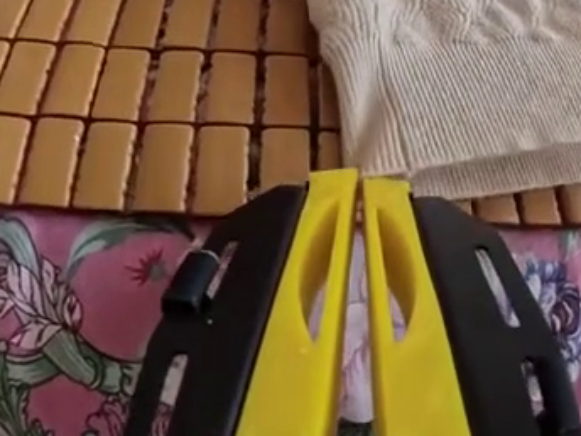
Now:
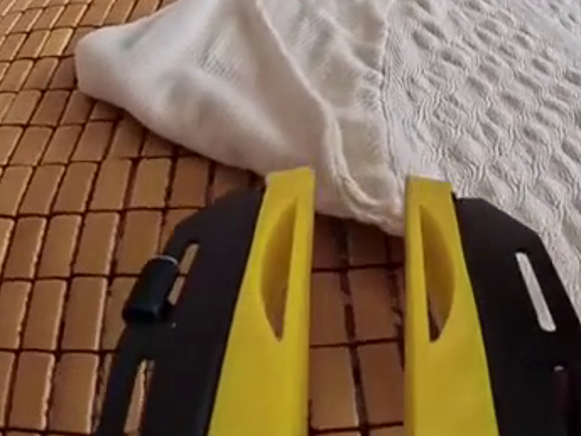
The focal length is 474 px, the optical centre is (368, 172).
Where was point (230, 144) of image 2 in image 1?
out of view
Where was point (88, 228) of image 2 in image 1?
out of view
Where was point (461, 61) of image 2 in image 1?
out of view
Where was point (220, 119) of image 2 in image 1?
out of view
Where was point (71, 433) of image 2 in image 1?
out of view
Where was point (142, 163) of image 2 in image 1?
out of view
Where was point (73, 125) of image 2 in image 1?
out of view
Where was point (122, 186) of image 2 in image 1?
out of view
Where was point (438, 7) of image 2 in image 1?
out of view
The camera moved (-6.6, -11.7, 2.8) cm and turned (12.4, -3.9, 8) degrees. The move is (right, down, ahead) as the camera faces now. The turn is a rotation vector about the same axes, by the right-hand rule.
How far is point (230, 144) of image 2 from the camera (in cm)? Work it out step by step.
Same point in image 1: out of view, so can't triangulate
Depth ≈ 26.7 cm
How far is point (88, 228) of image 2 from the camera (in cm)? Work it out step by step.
Same point in image 1: out of view, so can't triangulate
Depth ≈ 24.2 cm
